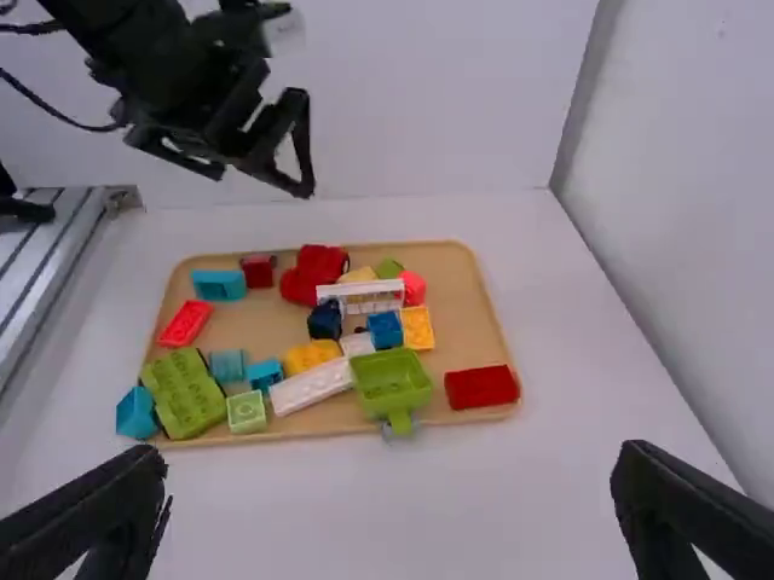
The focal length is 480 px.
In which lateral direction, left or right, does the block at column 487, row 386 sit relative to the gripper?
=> Right.
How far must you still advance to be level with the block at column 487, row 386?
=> 11.9 inches.
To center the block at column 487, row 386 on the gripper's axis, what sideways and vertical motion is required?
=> 3.7 inches to the right / 8.0 inches down.
